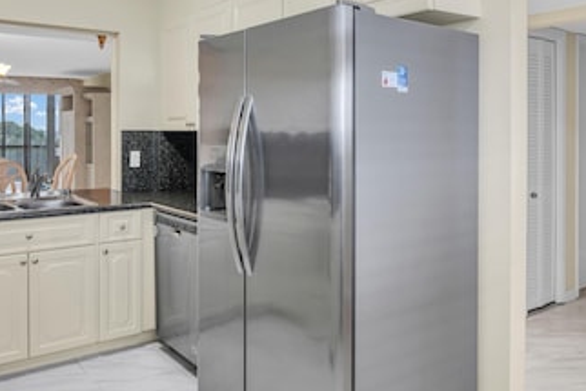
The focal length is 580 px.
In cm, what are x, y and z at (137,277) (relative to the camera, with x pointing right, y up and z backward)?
(-98, -51, -368)

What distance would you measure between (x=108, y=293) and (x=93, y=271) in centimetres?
17

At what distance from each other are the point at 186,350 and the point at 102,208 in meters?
0.97

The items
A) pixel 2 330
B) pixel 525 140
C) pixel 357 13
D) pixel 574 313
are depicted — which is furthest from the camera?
pixel 574 313

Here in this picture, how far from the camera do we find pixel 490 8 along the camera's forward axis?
2.33 meters

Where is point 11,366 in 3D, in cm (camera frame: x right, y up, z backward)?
(-157, -94, -328)

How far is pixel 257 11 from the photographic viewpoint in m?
3.11

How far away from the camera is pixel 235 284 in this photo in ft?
7.95

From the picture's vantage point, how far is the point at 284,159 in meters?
2.12

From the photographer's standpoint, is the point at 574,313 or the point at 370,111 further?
the point at 574,313

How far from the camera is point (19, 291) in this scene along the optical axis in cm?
322

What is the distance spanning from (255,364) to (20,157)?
33.6 ft

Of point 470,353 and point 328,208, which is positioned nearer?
point 328,208

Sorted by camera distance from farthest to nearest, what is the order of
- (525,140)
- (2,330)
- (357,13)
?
(2,330), (525,140), (357,13)

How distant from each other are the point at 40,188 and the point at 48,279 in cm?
97

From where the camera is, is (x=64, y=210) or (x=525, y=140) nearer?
(x=525, y=140)

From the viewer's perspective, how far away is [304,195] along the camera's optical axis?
2.04 m

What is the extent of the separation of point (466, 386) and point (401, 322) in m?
0.55

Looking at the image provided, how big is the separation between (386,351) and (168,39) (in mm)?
2827

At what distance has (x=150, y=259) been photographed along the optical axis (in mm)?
3719

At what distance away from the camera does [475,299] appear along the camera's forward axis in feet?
8.16

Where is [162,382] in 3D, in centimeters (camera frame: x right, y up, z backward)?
(-71, -101, -324)

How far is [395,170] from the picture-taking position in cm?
208
